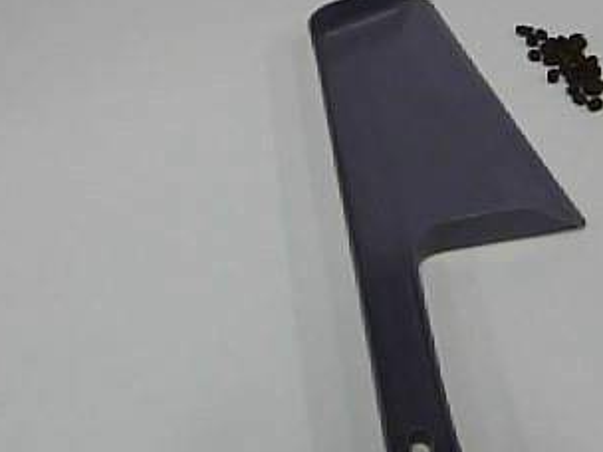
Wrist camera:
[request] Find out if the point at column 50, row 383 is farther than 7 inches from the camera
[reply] yes
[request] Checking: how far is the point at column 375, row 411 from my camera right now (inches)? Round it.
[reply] That's 17 inches.
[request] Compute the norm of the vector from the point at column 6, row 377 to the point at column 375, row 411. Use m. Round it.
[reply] Estimated: 0.17 meters.
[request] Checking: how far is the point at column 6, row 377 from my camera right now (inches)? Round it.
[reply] The camera is 18 inches from the point at column 6, row 377.
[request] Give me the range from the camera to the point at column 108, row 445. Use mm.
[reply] 439 millimeters.
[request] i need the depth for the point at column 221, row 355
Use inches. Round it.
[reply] The camera is 18 inches from the point at column 221, row 355.
